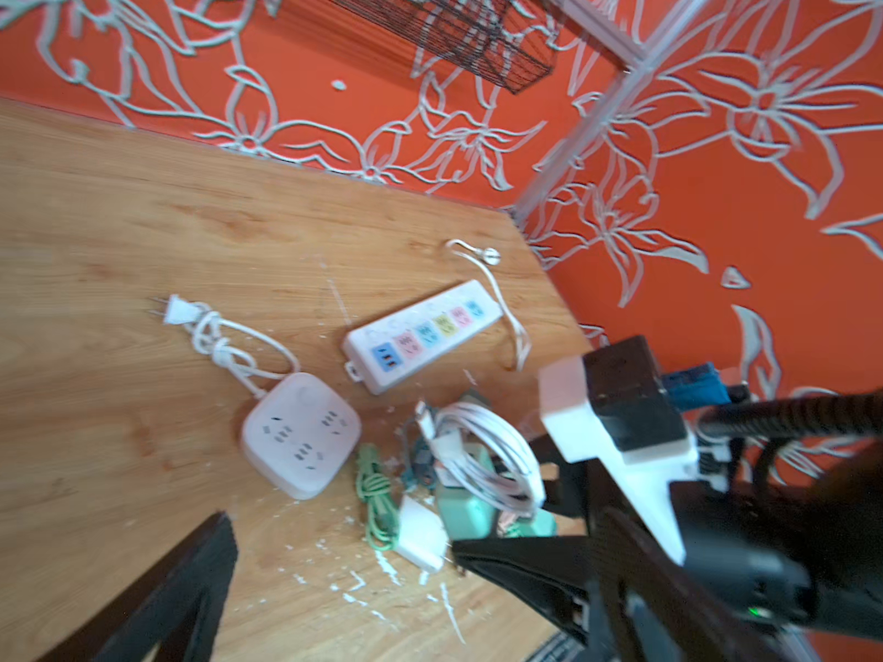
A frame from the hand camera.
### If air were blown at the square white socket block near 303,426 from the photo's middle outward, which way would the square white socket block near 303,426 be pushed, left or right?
left

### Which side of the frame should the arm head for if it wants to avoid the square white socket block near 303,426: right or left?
right

